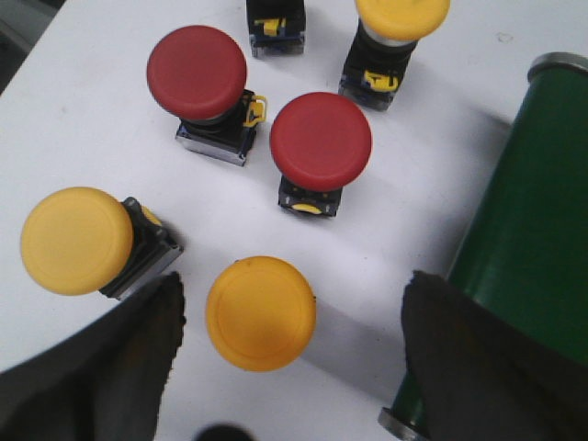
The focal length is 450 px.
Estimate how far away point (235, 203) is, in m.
0.24
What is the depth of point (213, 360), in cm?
22.2
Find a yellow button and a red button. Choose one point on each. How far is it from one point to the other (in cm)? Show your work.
Yellow button: pixel (260, 307), depth ≈ 15.4 cm
Red button: pixel (197, 68), depth ≈ 17.1 cm
Difference in the image plane ≈ 9.0 cm
Depth difference = 17.1 - 15.4 = 1.7 cm
Total distance = √(difference in the image plane² + depth difference²) = √(9.0² + 1.7²) = 9.2 cm
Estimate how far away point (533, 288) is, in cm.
16.1
